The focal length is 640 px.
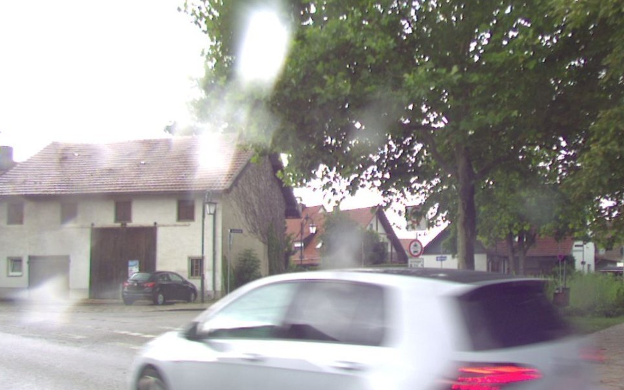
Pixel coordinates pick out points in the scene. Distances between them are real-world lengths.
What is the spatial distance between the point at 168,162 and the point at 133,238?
4.98 m

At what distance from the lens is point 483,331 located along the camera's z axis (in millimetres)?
3176

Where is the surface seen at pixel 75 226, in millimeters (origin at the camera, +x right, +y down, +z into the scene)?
(-11960, 1666, 33894)

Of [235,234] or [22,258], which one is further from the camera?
[22,258]

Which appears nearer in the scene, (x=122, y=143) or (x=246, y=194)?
(x=246, y=194)

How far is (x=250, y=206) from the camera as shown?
35550 mm

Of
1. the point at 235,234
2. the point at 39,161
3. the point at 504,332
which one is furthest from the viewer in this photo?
the point at 39,161

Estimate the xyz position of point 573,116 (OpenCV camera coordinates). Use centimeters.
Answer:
(412, -120, 998)

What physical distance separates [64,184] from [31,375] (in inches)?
1079

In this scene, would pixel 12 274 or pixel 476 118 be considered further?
pixel 12 274

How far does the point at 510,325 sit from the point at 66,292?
33.6 m

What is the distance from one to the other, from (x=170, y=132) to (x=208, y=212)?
12.2 m

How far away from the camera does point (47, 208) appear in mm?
34454

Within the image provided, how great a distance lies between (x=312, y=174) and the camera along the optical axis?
16.0 metres

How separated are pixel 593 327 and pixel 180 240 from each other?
1198 inches

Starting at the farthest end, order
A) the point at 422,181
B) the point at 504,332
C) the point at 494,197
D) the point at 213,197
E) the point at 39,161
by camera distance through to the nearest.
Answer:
the point at 39,161, the point at 213,197, the point at 494,197, the point at 422,181, the point at 504,332

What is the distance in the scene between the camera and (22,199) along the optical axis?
34926 mm

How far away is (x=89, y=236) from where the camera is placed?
1324 inches

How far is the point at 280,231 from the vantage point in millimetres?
40244

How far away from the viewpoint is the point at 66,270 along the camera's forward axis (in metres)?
33.8

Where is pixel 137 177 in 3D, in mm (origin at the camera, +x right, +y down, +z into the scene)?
(-8920, -805, 34415)

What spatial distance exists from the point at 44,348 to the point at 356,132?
8023 mm

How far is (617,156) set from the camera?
8.28 m
